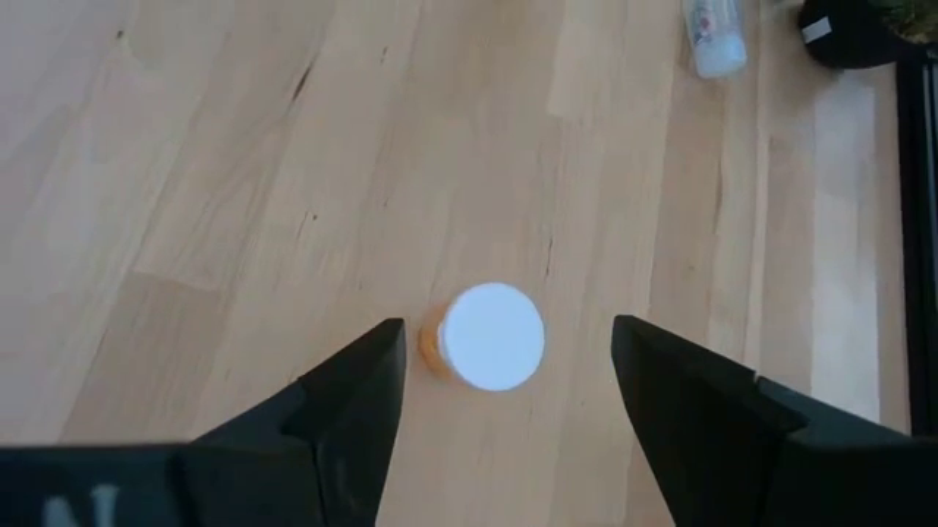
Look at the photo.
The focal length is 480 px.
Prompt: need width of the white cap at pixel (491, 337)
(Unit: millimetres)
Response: about 46 millimetres

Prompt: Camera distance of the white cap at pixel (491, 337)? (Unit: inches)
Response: about 7.9 inches

